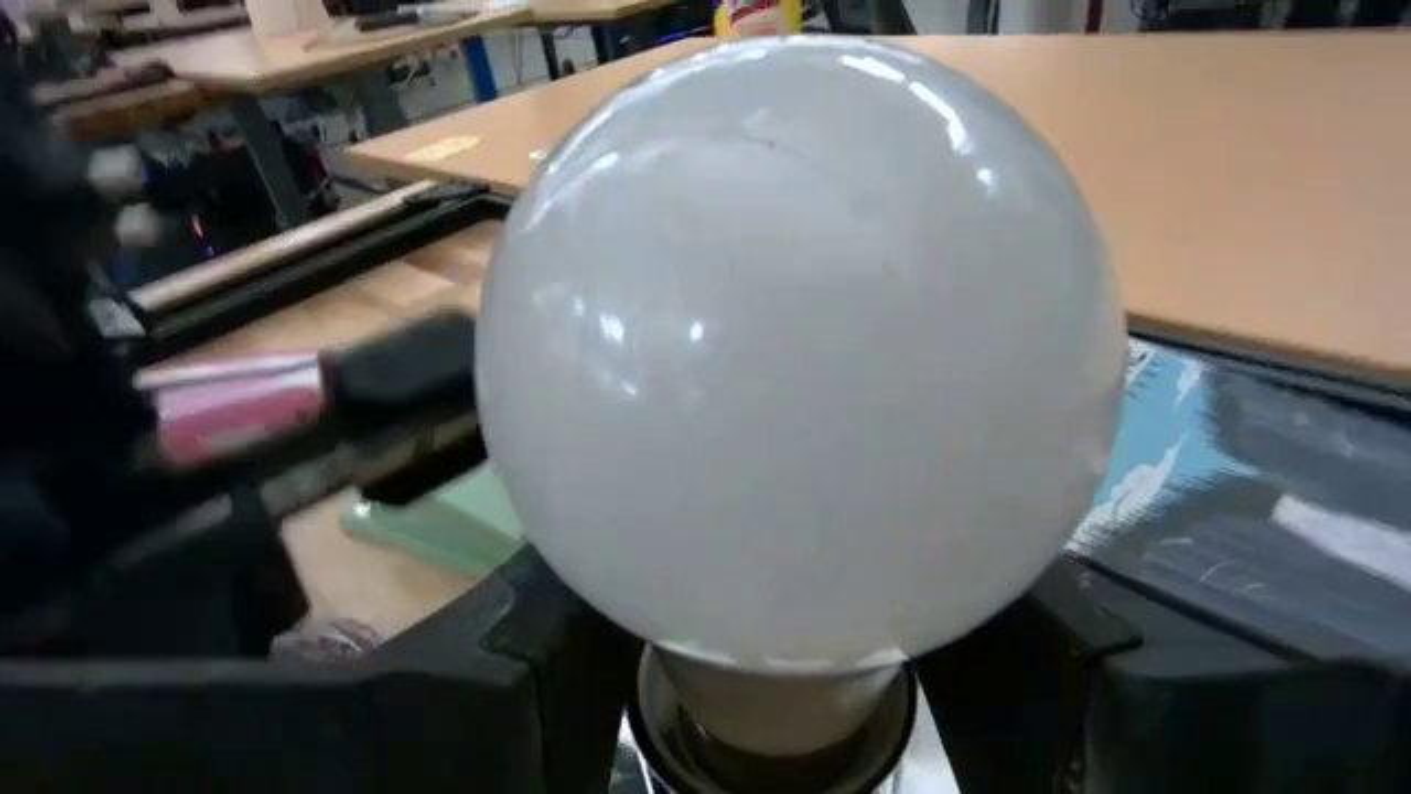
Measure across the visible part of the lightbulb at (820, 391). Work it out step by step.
Physical size ~ 5.9 cm
Opposite edges: (632, 86), (969, 632)
Size in the image = sqrt((969 - 632)**2 + (632 - 86)**2) = 642 px
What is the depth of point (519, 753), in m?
0.05
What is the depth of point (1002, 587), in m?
0.06
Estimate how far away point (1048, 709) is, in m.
0.07
